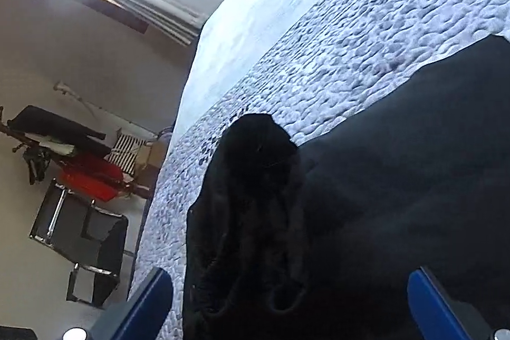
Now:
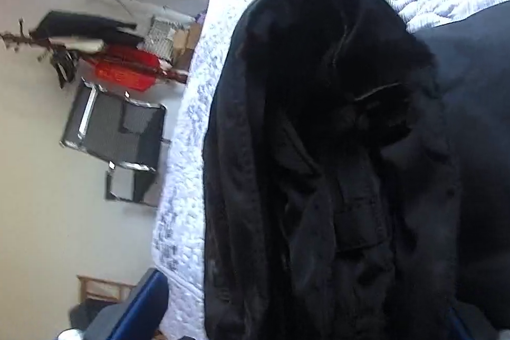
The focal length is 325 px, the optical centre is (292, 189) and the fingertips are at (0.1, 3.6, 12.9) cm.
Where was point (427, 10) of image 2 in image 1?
[327, 129]
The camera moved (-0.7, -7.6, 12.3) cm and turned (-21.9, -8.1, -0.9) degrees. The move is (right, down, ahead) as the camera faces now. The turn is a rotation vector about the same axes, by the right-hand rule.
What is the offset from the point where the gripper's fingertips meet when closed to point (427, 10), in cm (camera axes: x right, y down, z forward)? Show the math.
Same point in image 1: (327, 129)
Lens distortion: too large to triangulate
Estimated depth: about 21.0 cm
Right of the camera: about 10.6 cm
Down from the camera: about -13.9 cm
Offset = (right, down, depth) - fingertips = (10.6, -13.9, 21.0) - (0.1, 3.6, 12.9) = (10.5, -17.5, 8.1) cm
Between the fingers? no
